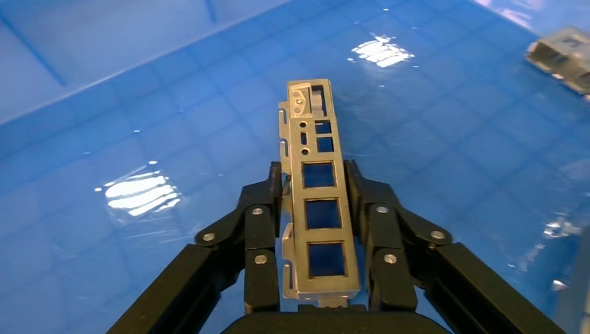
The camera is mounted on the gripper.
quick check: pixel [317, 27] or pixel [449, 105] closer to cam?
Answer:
pixel [449, 105]
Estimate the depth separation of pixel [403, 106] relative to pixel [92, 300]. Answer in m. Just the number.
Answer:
0.045
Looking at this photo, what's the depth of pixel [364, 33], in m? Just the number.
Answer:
0.251
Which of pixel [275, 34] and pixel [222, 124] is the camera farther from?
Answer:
pixel [275, 34]
